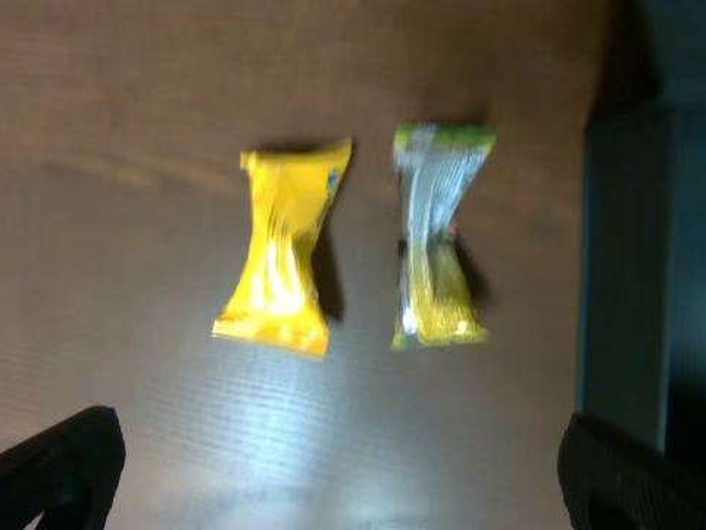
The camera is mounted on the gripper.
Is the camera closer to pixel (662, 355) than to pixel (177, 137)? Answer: Yes
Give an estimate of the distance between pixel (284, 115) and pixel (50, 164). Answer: 15.5 cm
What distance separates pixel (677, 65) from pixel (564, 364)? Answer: 17.3 cm
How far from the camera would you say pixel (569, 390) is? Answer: 28.2 cm
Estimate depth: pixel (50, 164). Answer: 29.5 cm
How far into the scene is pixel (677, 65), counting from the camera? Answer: 25.8 cm
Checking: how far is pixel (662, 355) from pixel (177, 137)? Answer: 27.5 cm
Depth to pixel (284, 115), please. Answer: 27.9 cm
